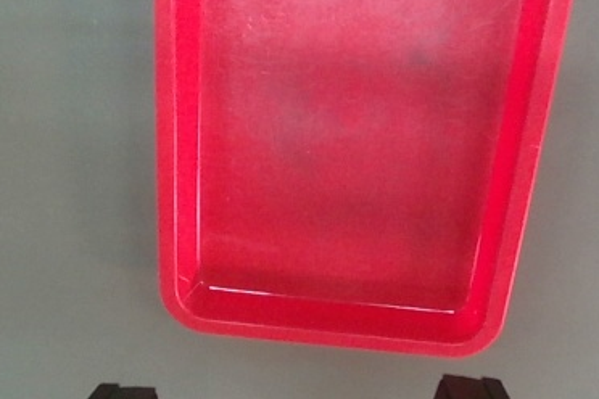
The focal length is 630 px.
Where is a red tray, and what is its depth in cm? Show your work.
Pixel: (181, 97)
Edges: (157, 92), (545, 128)
Span in the image = √((545 − 157)² + (128 − 92)²) = 390 px
True span ≈ 26.5 cm
Distance = focal length × true span ÷ span in the image = 630 × 26.5 ÷ 390 = 42.8 cm
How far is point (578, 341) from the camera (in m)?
0.51
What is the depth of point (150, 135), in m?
0.47
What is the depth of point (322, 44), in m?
0.43
